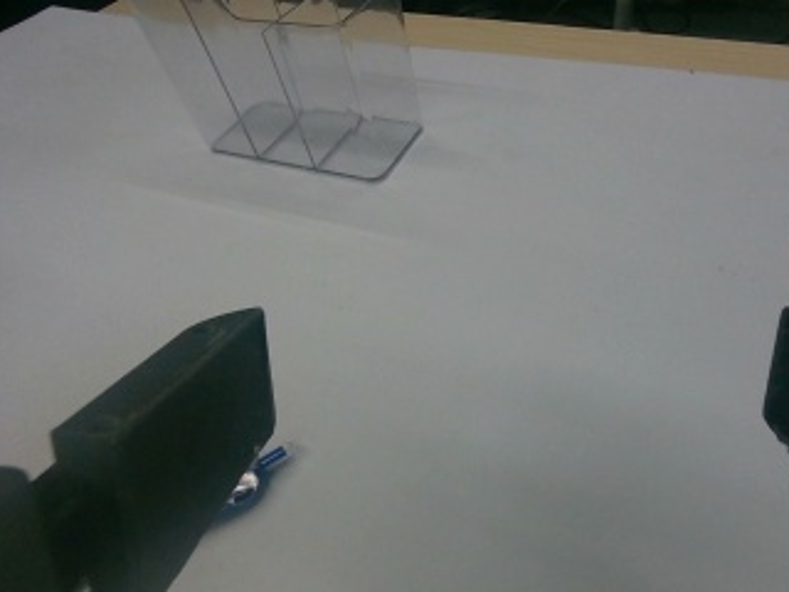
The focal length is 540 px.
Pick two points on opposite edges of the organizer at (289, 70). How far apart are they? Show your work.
Real span ≈ 13.3 cm
Edges: (178, 90), (415, 90)
Apparent span = 415 - 178 = 237 px
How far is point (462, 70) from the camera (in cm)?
36.7
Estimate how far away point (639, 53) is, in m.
0.40
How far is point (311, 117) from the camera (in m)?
0.28
